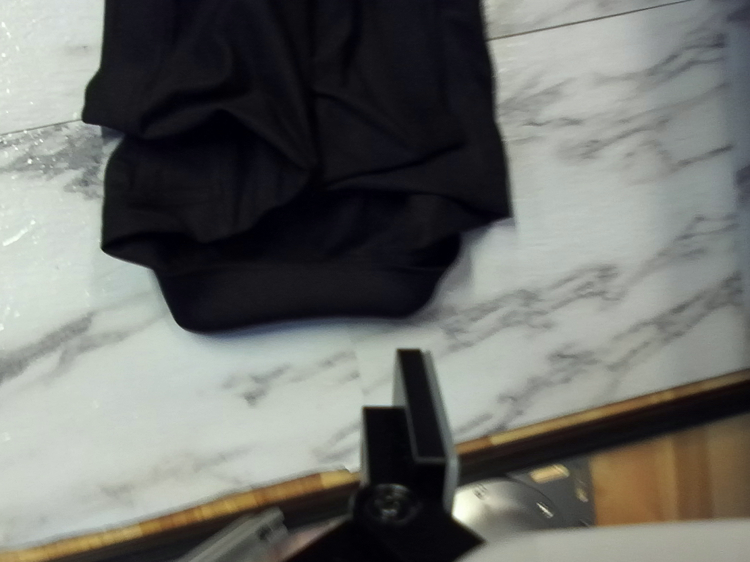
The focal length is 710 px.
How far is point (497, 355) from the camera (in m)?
0.53
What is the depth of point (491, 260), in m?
0.51
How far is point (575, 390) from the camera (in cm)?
54.6
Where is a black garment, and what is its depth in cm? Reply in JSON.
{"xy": [305, 172], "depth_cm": 43.6}
